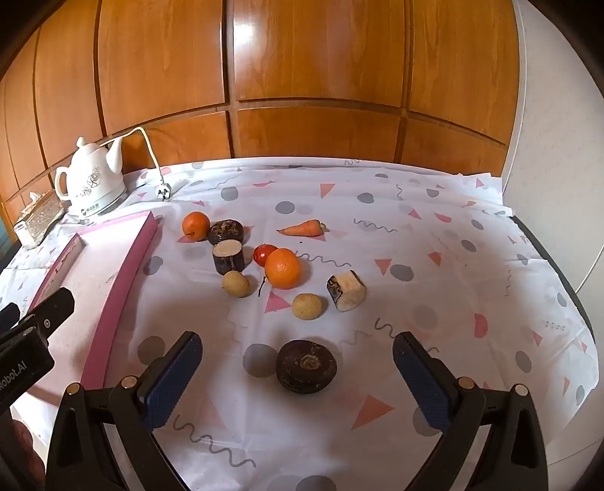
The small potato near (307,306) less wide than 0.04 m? yes
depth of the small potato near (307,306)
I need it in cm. 19.8 cm
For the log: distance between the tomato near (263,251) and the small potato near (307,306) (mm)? 85 mm
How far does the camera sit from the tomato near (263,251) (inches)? 9.9 in
